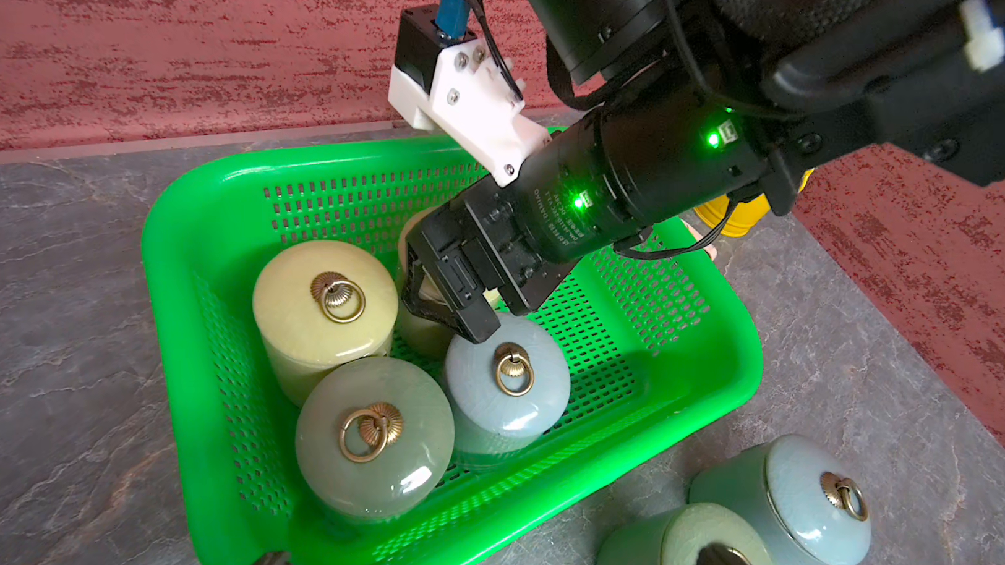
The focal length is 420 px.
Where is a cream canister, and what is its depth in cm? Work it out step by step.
Location: (326, 306)
Edge pixels: (264, 343), (386, 270)
Apparent size = √((386 − 264)² + (343 − 270)²) = 142 px
Real size ≈ 7.9 cm
Distance from the camera = focal length × real size ÷ apparent size = 420 × 7.9 ÷ 142 = 23.4 cm
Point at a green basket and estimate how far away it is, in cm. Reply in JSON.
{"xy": [213, 176], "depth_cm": 25.6}
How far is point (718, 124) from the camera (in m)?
0.150
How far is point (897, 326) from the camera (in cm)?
59.9
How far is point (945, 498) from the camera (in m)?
0.428
